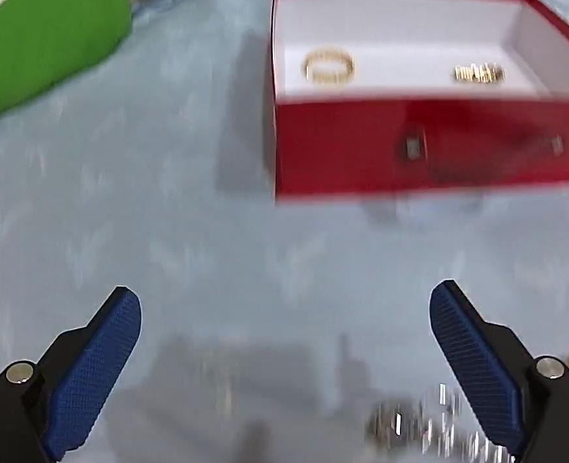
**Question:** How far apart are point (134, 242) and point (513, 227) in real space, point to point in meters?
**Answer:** ~0.29 meters

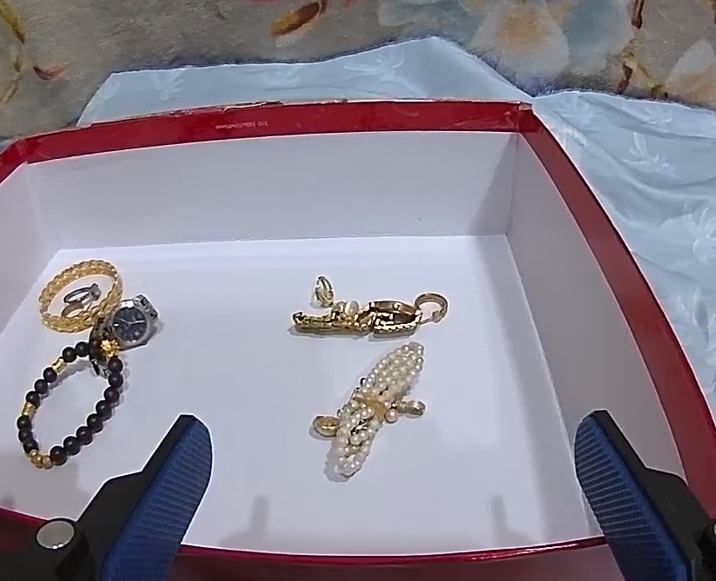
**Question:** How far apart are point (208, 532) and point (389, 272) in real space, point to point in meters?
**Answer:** ~0.18 meters

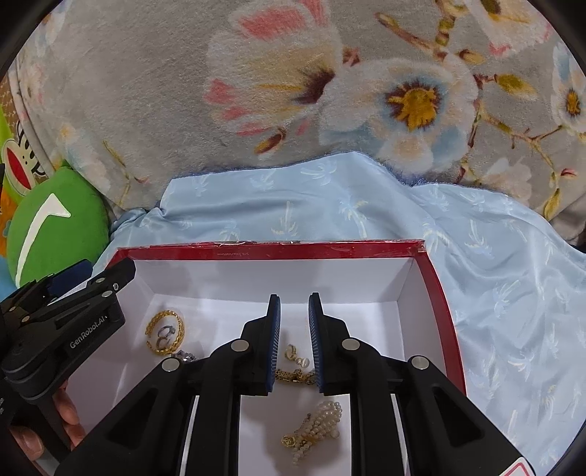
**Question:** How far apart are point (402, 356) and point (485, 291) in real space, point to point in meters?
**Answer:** ~0.12 meters

